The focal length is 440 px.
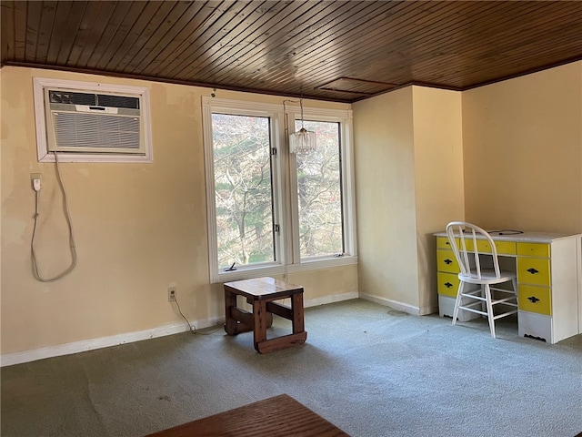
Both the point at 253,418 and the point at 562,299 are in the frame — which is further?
the point at 562,299

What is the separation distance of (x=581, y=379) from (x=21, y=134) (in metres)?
4.08

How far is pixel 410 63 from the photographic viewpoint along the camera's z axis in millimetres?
3557

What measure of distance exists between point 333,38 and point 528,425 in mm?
2503

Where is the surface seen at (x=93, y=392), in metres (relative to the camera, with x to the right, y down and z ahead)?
(-1.22, 1.07, 2.73)

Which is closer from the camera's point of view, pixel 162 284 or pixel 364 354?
pixel 364 354

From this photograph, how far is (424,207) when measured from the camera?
422 centimetres

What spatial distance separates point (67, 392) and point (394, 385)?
6.60ft

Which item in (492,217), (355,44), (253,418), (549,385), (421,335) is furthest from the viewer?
(492,217)

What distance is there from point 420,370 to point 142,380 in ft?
5.98

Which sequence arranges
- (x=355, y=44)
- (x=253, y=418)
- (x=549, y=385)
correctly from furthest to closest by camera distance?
(x=355, y=44) > (x=549, y=385) > (x=253, y=418)

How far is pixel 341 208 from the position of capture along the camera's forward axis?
16.2 ft

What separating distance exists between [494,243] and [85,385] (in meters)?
3.13

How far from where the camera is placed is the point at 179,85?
12.7 feet

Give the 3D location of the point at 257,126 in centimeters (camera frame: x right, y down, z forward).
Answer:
(-33, -91, 437)

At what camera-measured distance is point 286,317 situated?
3.59 m

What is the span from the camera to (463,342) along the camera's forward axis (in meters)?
3.39

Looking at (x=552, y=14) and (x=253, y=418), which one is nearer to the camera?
(x=253, y=418)

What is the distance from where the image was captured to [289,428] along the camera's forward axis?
1318 millimetres

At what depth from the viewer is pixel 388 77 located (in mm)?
3967

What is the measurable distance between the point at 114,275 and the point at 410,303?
271 cm

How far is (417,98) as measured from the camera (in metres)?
4.16

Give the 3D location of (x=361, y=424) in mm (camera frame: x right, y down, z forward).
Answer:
(356, 1041, 2238)
